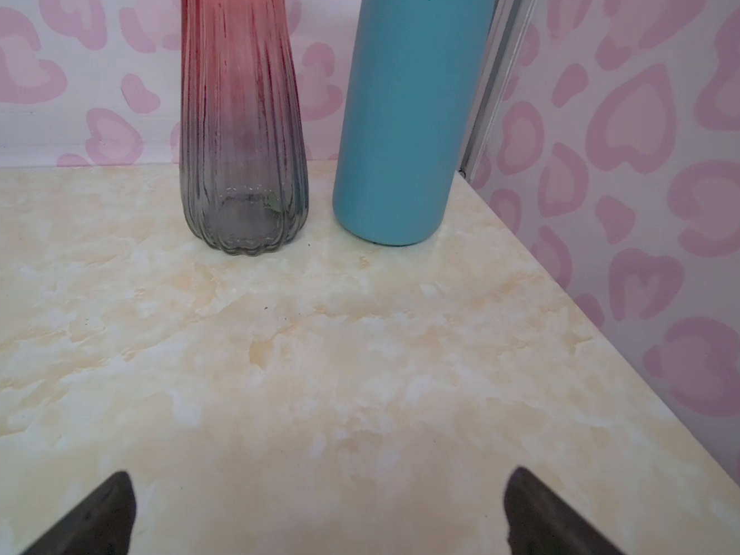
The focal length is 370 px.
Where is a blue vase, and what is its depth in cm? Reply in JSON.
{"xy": [412, 88], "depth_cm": 24.1}
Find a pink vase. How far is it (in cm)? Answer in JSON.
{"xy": [243, 116], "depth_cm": 23.8}
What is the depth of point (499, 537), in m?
0.171
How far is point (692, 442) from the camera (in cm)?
21.0
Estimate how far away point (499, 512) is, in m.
0.179
